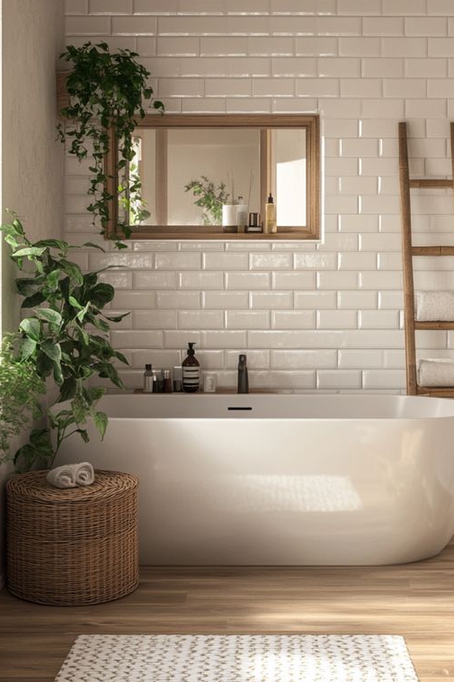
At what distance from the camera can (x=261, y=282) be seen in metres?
5.46

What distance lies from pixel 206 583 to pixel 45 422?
1.23 metres

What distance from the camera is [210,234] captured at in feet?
17.9

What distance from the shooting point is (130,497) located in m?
4.16

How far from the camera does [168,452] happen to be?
4408 millimetres

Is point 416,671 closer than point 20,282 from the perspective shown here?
Yes

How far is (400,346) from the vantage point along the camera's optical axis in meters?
5.47

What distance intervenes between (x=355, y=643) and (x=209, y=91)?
3081 mm

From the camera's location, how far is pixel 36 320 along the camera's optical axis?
13.3 ft

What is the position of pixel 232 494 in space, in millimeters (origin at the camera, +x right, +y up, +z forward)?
(24, -667, 4401)

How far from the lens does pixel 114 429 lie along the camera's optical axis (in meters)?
4.43

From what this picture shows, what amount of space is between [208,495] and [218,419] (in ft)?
1.11

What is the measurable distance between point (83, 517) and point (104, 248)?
188 centimetres

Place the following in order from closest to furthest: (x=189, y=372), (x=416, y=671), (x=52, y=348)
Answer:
(x=416, y=671) < (x=52, y=348) < (x=189, y=372)

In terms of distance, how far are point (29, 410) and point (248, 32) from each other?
7.73 ft

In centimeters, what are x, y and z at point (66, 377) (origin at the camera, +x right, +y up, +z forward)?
(-67, -15, 423)

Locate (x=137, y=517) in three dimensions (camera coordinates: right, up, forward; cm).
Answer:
(-39, -77, 444)

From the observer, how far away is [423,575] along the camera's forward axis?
4348 millimetres

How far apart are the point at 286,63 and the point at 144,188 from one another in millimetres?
1039

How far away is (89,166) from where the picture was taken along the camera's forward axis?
17.7 ft

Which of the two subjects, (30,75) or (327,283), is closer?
(30,75)

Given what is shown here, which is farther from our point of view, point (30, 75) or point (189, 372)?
point (189, 372)

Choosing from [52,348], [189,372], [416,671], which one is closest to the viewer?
[416,671]
